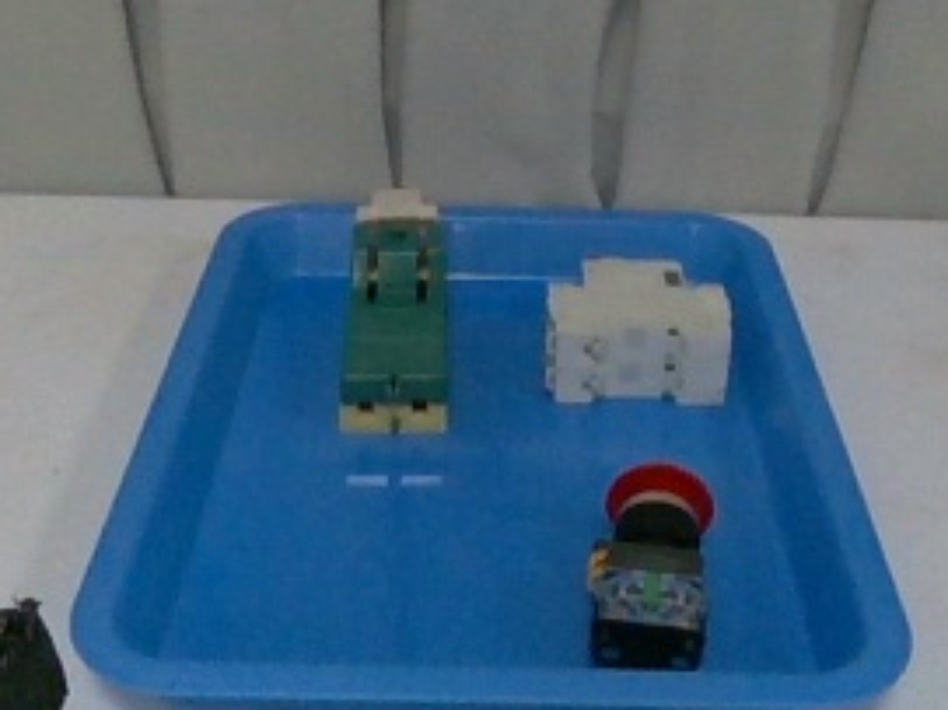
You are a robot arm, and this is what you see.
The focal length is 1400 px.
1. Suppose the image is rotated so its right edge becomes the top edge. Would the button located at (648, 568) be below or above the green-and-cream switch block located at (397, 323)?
above
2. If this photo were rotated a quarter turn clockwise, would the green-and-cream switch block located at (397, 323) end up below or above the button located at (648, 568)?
above
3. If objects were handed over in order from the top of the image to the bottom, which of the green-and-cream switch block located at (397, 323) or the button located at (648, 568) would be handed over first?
the green-and-cream switch block
